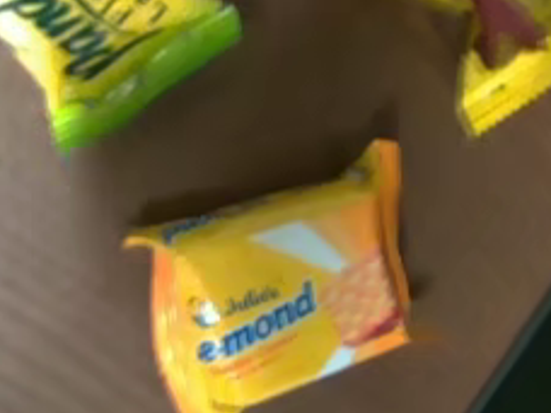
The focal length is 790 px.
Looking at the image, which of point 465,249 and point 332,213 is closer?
point 332,213

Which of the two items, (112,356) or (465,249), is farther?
(465,249)

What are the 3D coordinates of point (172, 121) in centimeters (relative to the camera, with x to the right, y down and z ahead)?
(-2.7, -2.3, 21.0)

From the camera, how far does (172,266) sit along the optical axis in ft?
0.643

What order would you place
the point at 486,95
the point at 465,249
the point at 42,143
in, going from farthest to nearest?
the point at 465,249
the point at 486,95
the point at 42,143

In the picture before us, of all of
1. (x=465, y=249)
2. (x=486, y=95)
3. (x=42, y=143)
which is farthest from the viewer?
(x=465, y=249)

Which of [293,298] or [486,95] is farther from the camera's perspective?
[486,95]

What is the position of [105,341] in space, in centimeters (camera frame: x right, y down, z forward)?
(-4.6, 3.6, 21.6)

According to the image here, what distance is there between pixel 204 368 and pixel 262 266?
0.030 meters

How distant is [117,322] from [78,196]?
3.6cm

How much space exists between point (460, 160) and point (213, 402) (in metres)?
0.103

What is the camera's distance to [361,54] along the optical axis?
0.734ft

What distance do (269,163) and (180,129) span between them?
0.027 metres

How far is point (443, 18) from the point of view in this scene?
9.03 inches

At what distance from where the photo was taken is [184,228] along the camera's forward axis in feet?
0.657

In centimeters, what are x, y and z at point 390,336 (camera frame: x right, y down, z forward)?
(3.2, 3.6, 21.7)

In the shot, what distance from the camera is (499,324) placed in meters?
0.259

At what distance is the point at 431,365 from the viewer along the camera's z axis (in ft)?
0.831

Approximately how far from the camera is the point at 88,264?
21.1 centimetres

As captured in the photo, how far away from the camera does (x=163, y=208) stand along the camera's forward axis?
214 mm

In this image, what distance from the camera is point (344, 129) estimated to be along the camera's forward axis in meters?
0.227

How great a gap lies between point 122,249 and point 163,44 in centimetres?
6.2

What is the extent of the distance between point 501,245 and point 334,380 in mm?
69
